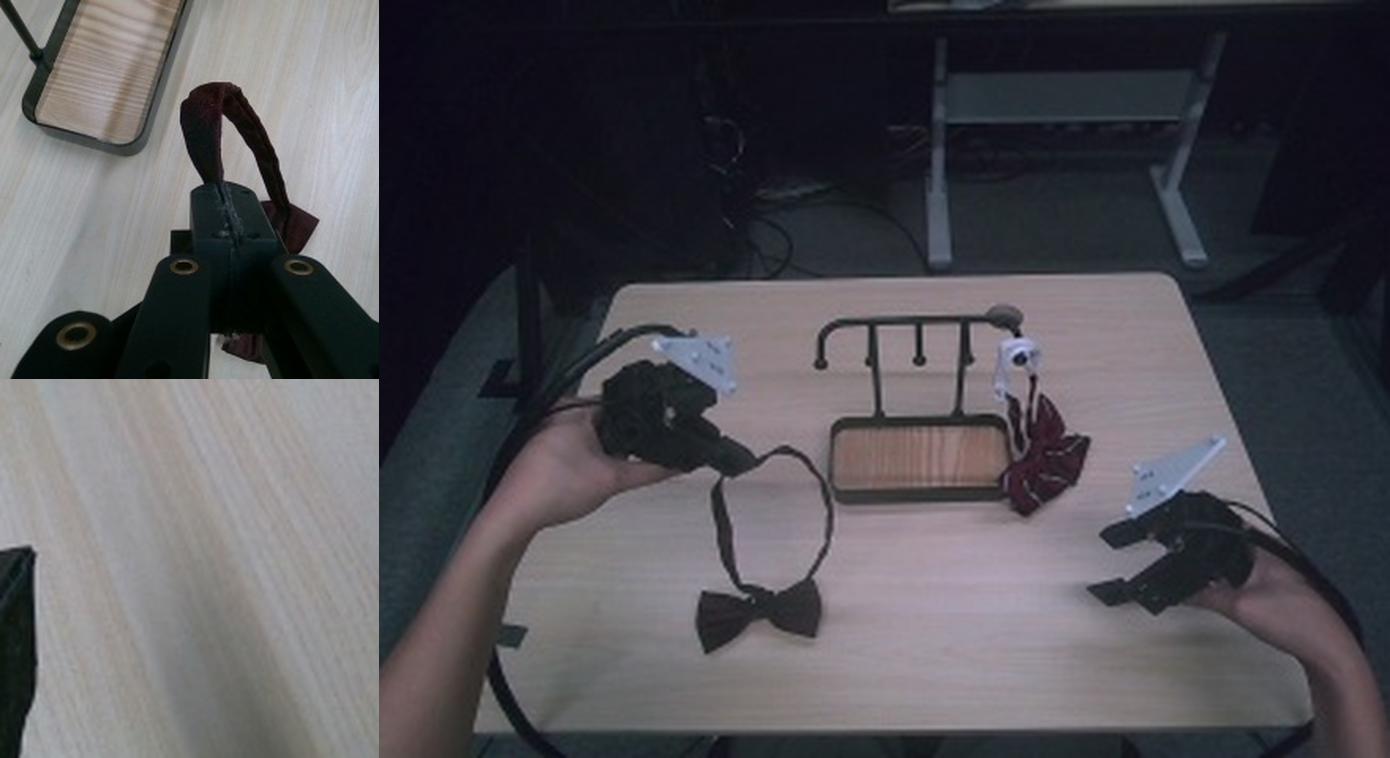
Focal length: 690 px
Q1. At what distance from the camera does point (138, 679) appear in centimetres? Leave out the unit.
A1. 15.7

Q2. Does the gap between the lens and point (39, 492) exceed 40cm?
A2. nope

Q3. Say the depth of point (304, 549). In centimetres, please. Leave out the unit.
A3. 16.3

